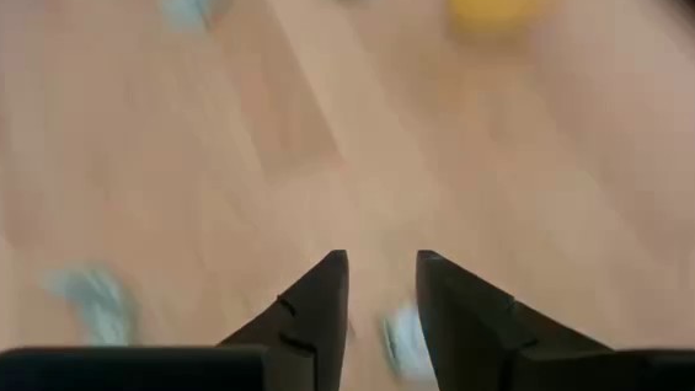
Can you tell how far the spot at column 694, row 173 is from the camera in cm? Just the number.

24.3

Give me the range from the camera to the spot at column 17, row 133. (in cm) Just the number.

23.0

The spot at column 694, row 173 and the spot at column 369, row 176: distance in cm? Just the number.

19.8

Need depth of the spot at column 345, row 201 from the camera. (in cm) Just the number.

22.4

The spot at column 369, row 176: less than 33 cm from camera? Write 1 for yes and 0 for no.

1

The spot at column 124, row 229 is how far from the camera in cm? Just the number.

21.1

What's the 3D distance the spot at column 17, row 133 to the spot at column 170, row 144 in cm? Just the number.

9.0

